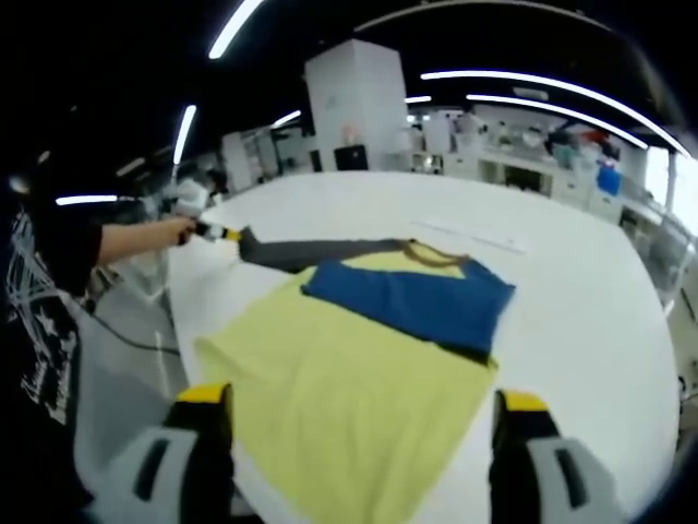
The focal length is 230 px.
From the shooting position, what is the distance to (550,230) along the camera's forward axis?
1.482 ft

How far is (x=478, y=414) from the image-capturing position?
0.571ft

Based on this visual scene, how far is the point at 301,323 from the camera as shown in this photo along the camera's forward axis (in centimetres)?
31.6

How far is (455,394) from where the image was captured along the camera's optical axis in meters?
0.196

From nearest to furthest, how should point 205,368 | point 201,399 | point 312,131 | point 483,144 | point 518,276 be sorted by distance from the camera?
point 201,399 < point 205,368 < point 518,276 < point 483,144 < point 312,131

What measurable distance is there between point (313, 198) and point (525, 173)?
9.366ft

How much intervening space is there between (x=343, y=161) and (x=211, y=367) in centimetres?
258.3

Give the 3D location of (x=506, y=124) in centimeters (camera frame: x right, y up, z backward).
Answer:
(345.8, 362.2, -359.0)

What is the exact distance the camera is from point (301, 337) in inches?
11.58

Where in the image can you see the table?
(590, 317)

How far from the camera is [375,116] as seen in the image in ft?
7.075

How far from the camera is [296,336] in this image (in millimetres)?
297

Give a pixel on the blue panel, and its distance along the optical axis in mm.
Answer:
(420, 300), 316 mm

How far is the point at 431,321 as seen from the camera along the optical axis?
0.281 m

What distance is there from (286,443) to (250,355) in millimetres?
139

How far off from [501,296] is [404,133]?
2.461m

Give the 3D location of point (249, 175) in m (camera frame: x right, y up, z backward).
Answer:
(-2.499, 2.404, -4.437)

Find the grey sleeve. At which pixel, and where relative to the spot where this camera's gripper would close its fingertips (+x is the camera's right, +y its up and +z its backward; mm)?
[311, 254], offset (-112, 109, -356)

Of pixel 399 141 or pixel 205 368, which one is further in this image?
pixel 399 141

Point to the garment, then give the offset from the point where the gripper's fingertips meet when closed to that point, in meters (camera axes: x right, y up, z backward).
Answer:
(349,383), offset (-0.021, -0.056, -0.101)

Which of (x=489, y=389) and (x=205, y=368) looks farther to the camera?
(x=205, y=368)
